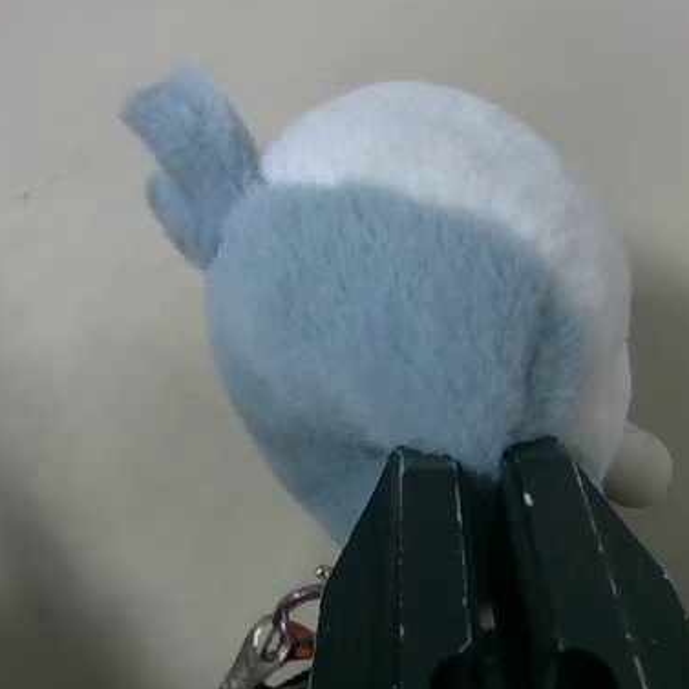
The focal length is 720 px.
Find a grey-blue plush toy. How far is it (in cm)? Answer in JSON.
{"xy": [419, 278], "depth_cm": 8.8}
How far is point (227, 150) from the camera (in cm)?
9.7
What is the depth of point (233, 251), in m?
0.097
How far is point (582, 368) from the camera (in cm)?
8.8
